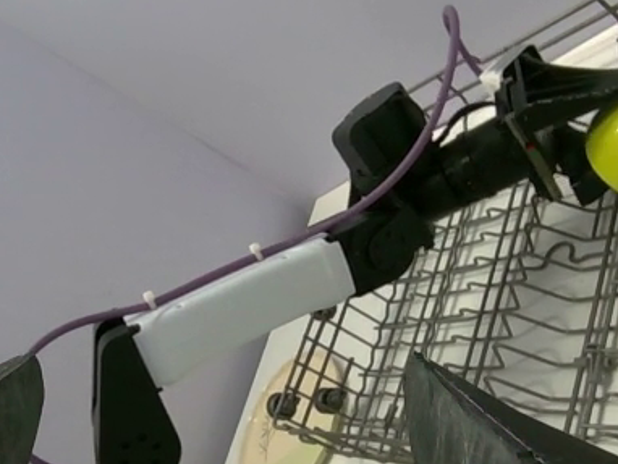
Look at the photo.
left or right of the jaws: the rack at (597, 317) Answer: Right, that's it.
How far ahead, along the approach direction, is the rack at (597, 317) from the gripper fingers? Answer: 21.7 cm from the fingertips.
